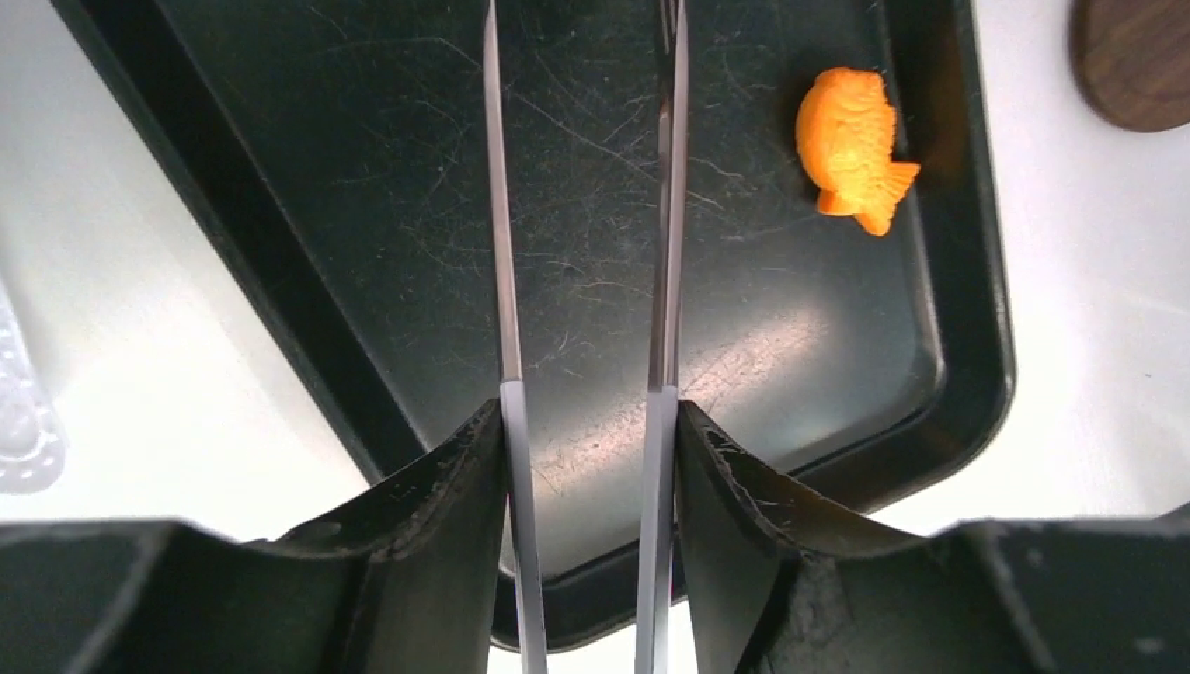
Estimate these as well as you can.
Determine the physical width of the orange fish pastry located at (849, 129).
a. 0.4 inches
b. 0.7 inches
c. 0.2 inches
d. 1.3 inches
d
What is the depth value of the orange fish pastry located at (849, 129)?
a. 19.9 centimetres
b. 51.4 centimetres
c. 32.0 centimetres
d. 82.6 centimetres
a
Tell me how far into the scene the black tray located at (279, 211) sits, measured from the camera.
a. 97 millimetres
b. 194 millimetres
b
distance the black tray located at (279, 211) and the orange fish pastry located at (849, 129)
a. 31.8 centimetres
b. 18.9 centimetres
b
